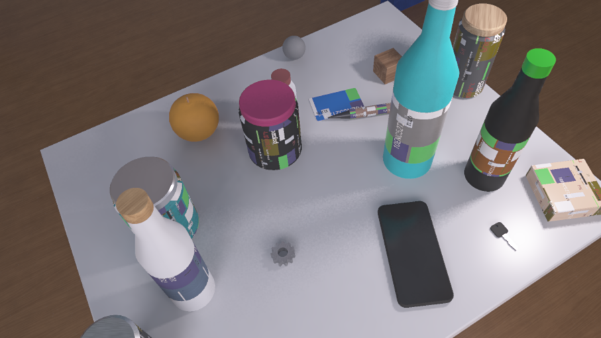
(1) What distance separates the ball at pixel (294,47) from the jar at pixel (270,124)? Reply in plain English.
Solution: They're about 255 millimeters apart.
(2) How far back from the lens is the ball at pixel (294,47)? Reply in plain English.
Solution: 833 millimeters or so.
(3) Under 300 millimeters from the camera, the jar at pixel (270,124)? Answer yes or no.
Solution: no
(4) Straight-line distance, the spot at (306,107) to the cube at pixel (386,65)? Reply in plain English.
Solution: Roughly 154 millimeters in a straight line.
